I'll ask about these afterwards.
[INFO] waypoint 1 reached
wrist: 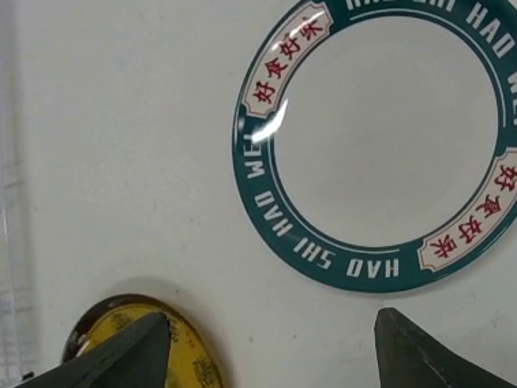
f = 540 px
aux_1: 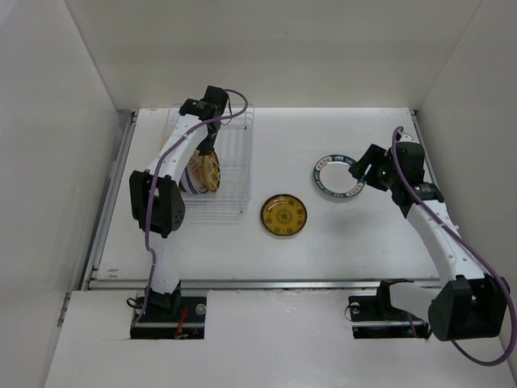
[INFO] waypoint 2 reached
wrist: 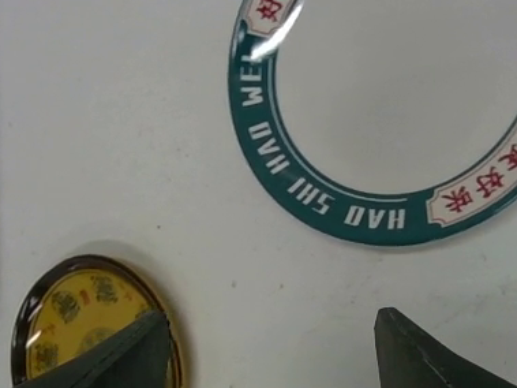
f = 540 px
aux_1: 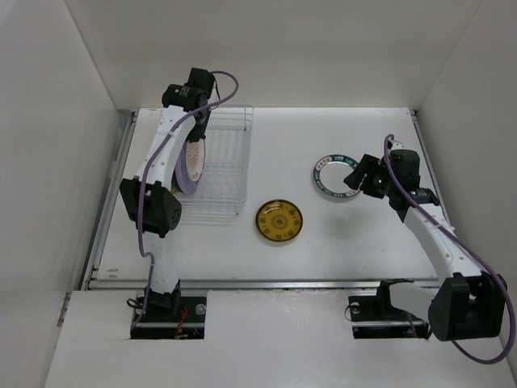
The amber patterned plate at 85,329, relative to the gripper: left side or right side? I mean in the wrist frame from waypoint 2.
left
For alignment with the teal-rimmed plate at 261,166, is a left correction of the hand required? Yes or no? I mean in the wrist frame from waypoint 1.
yes
